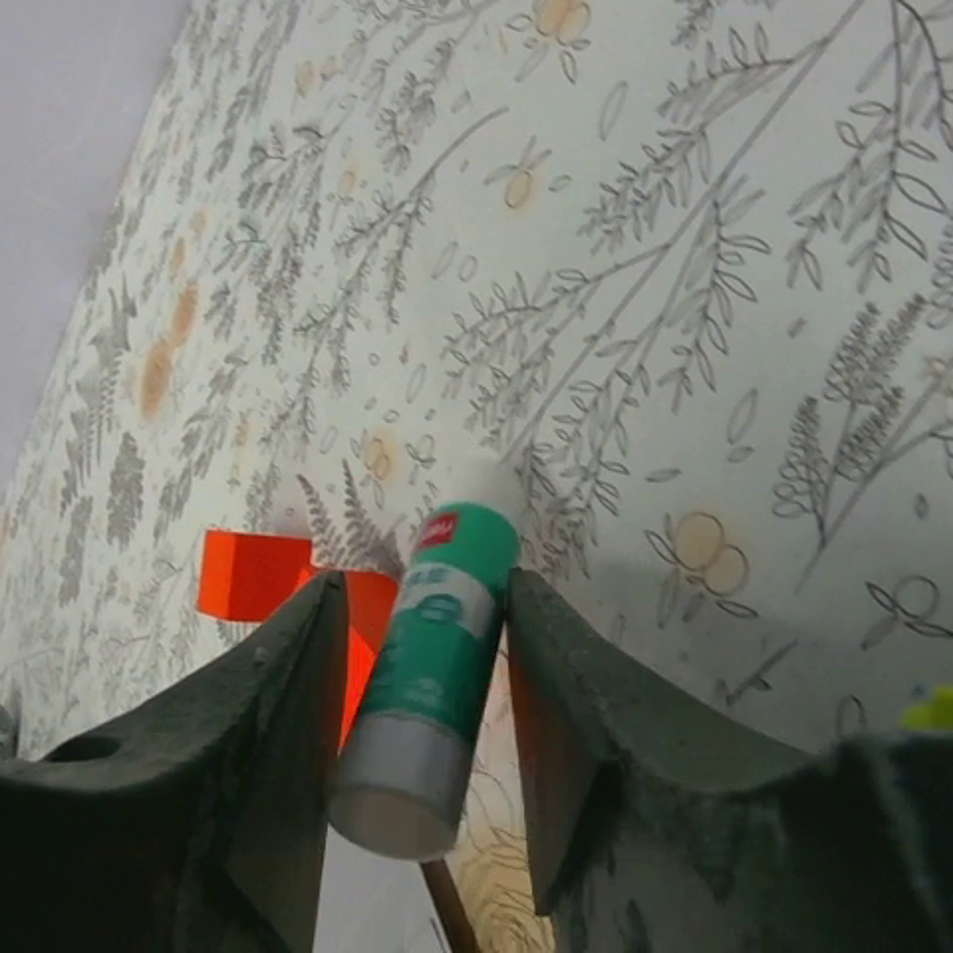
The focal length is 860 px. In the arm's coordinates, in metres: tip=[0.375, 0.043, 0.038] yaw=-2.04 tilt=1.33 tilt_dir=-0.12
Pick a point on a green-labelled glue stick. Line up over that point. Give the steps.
Green-labelled glue stick: pixel (406, 759)
Going straight down, the gripper lands at: (424, 591)
Gap right in the image ≈ 0.023 m (measured parallel to the ground, though from here the point appears left of the landing spot)
Gap up in the image ≈ -0.026 m
Image right, in the arm's axes = (cos(yaw), sin(yaw)) = (cos(-2.04), sin(-2.04)) = (-0.452, -0.892)
Image up, in the arm's axes = (-sin(yaw), cos(yaw)) = (0.892, -0.452)
Move = gap right × image right + gap up × image up = 0.023 × (-0.452, -0.892) + (-0.026) × (0.892, -0.452) = (-0.034, -0.009) m
New position = tip + move = (0.375, 0.043) + (-0.034, -0.009) = (0.341, 0.034) m
Distance to move = √((-0.034)² + (-0.009)²) = 0.035 m
Already lined up (within 0.02 m)? 0.035 ≥ 0.02, so no
